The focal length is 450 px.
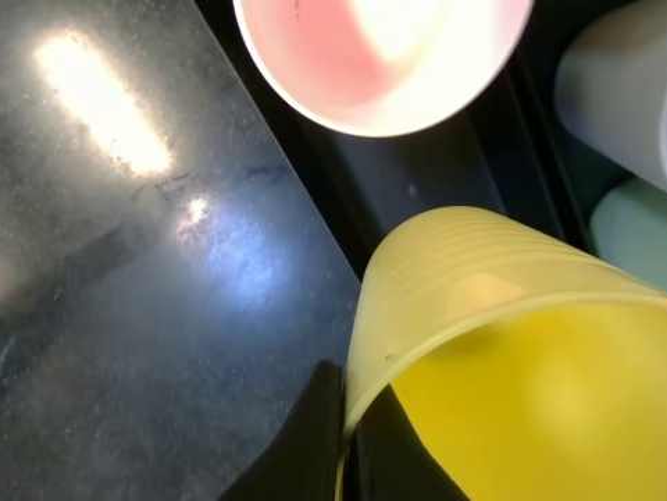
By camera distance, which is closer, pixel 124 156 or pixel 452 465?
pixel 452 465

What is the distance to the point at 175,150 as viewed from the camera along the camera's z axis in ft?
0.682

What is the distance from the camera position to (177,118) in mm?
203

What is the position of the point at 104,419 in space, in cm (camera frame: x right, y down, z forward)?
(-13.3, 9.8, 25.6)

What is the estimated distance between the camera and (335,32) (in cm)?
19.1

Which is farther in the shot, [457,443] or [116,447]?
[116,447]

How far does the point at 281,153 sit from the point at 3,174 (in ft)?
0.422

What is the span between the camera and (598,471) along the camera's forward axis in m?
0.118

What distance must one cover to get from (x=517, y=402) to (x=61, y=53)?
22.2 cm

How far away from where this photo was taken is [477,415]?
0.139 meters

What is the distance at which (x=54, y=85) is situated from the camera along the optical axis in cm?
19.2

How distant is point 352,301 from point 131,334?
0.395 feet

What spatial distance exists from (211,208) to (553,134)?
17.1 cm

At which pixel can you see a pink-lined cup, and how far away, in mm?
(373, 56), 195 mm

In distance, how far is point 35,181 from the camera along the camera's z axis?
0.205 m

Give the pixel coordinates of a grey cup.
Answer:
(666,96)

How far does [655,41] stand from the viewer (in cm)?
14.6

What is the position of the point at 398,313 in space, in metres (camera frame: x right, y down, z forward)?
(0.014, 0.013, 0.095)

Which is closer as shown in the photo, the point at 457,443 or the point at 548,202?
the point at 457,443
